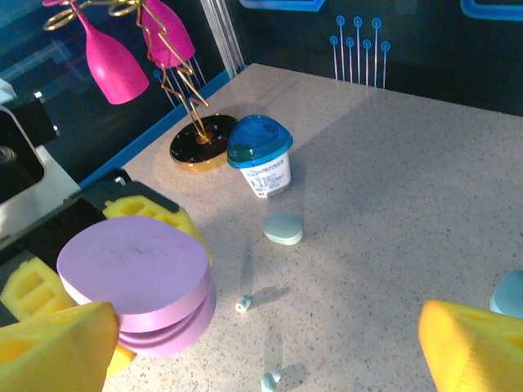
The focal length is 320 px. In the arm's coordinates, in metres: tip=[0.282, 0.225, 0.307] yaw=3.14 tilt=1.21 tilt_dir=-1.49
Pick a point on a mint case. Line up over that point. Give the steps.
Mint case: pixel (282, 229)
Going straight down, the gripper lands: below the picture
Offset right in the picture ≈ -0.040 m
Offset up in the picture ≈ 0.236 m
Picture right, in the arm's axes = (cos(yaw), sin(yaw)) = (cos(3.14), sin(3.14)) = (-1.000, 0.002)
Picture up, in the arm's axes = (-sin(yaw), cos(yaw)) = (-0.002, -1.000)
Move = offset right · picture right + offset up · picture up = -0.040 · (-1.000, 0.002) + 0.236 · (-0.002, -1.000) = (0.040, -0.236) m
New position = tip + move = (0.282, 0.225) + (0.040, -0.236) = (0.322, -0.011) m
Length of the move = √(0.040² + (-0.236)²) = 0.239 m
Already lined up (within 0.02 m)? 0.239 ≥ 0.02, so no
